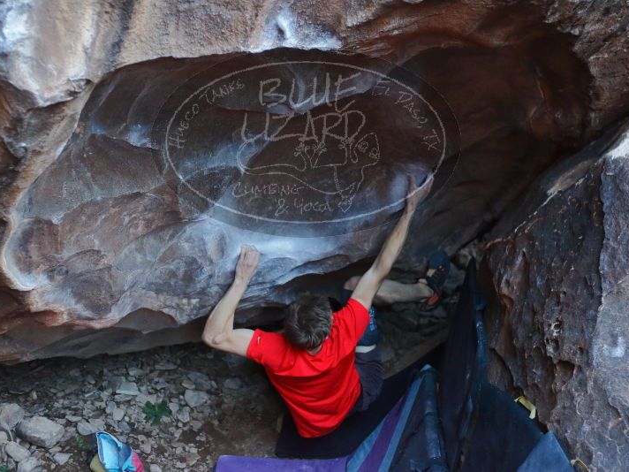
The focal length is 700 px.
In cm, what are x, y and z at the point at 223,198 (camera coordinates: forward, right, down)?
(231, -30, -12)

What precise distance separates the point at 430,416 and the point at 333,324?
475 millimetres

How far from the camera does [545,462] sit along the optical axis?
72.7 inches

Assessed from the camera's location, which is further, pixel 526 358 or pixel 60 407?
pixel 60 407

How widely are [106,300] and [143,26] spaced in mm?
975

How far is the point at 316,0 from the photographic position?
1.69 m

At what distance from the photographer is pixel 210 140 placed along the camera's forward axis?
2.09 meters

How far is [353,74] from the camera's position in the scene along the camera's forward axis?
6.45 feet

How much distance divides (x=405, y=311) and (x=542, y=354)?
1.27 meters

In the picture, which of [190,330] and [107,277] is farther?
[190,330]

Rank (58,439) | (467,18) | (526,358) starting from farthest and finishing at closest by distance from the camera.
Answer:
(58,439), (526,358), (467,18)

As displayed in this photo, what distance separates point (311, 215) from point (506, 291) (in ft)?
2.36

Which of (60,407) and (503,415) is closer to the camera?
(503,415)

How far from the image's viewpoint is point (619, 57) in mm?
2071

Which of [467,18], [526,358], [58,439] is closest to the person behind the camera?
[467,18]

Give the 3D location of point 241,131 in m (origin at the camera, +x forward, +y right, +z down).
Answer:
(2.10, -0.22, -0.31)

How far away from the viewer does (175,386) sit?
9.77ft

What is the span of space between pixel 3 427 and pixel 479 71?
2.10m

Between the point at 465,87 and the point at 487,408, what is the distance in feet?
3.32

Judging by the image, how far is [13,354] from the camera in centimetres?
233

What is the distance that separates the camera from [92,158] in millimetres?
1919

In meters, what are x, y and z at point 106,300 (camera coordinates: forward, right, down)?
(2.22, -0.66, 0.21)

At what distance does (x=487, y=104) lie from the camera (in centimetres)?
238
